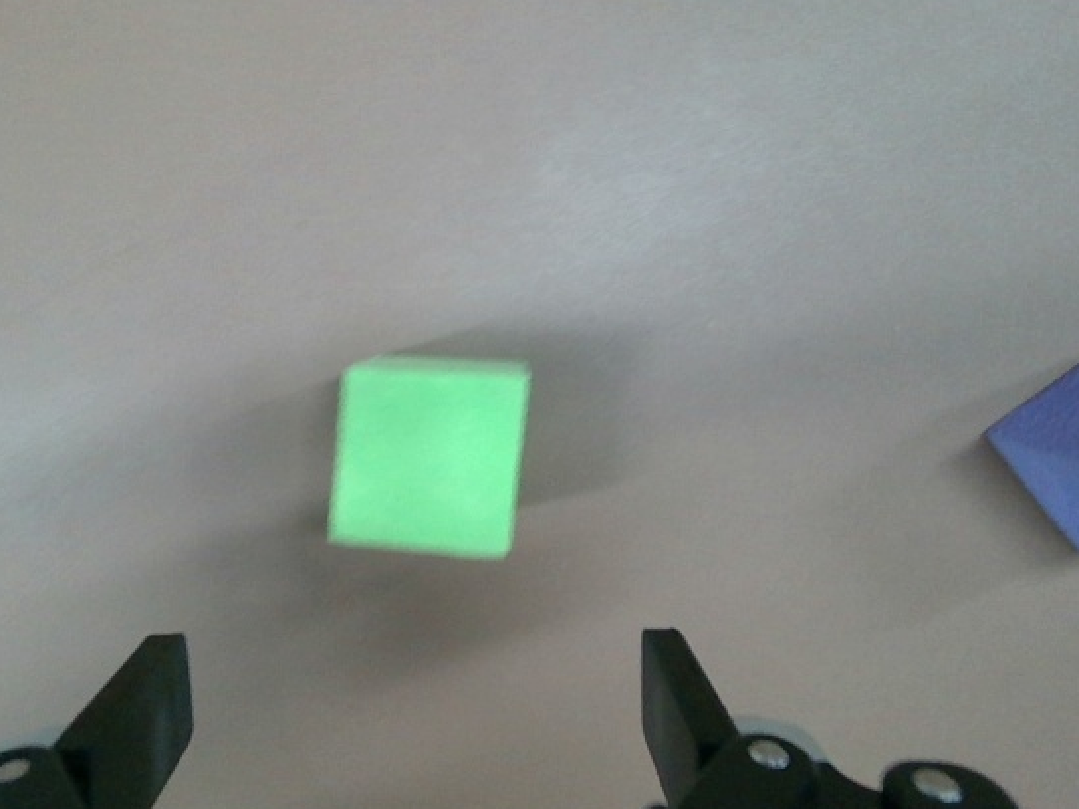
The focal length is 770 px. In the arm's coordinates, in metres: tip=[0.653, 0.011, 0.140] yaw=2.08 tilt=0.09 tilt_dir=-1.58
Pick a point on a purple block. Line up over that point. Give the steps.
Purple block: pixel (1058, 459)
Going straight down, the gripper lands at: (454, 525)
Gap right in the picture: about 0.205 m
Gap up in the picture: about 0.016 m
Picture right, in the arm's axes = (cos(yaw), sin(yaw)) = (cos(2.08), sin(2.08)) = (-0.487, 0.873)
Picture up, in the arm's axes = (-sin(yaw), cos(yaw)) = (-0.873, -0.487)
Move = gap right * picture right + gap up * picture up = 0.205 * (-0.487, 0.873) + 0.016 * (-0.873, -0.487) = (-0.114, 0.171) m
New position = tip + move = (0.653, 0.011) + (-0.114, 0.171) = (0.539, 0.182) m
Distance to move = sqrt((-0.114)^2 + 0.171^2) = 0.206 m
Lined up to begin with (within 0.02 m)? 0.206 >= 0.02, so no
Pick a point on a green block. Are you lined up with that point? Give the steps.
Green block: pixel (429, 459)
Going straight down, the gripper lands at: (454, 525)
Gap right in the picture: about -0.008 m
Gap up in the picture: about 0.021 m
Picture right, in the arm's axes = (cos(yaw), sin(yaw)) = (cos(2.08), sin(2.08)) = (-0.487, 0.873)
Picture up, in the arm's axes = (-sin(yaw), cos(yaw)) = (-0.873, -0.487)
Move = gap right * picture right + gap up * picture up = -0.008 * (-0.487, 0.873) + 0.021 * (-0.873, -0.487) = (-0.014, -0.017) m
New position = tip + move = (0.653, 0.011) + (-0.014, -0.017) = (0.639, -0.006) m
Distance to move = sqrt((-0.014)^2 + (-0.017)^2) = 0.022 m
Lined up (within 0.02 m)? 0.022 >= 0.02, so no
